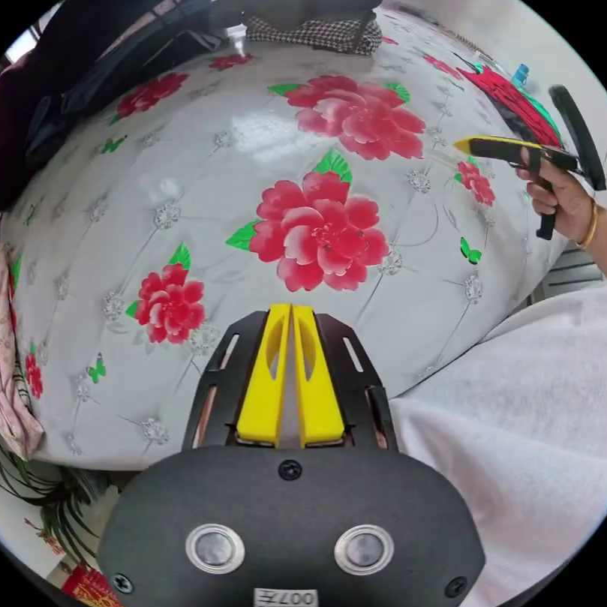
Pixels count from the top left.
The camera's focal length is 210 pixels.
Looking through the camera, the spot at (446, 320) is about 23.0 cm away.
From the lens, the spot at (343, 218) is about 22.6 cm away.
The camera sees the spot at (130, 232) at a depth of 20.6 cm.
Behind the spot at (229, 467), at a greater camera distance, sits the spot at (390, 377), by 17.7 cm.
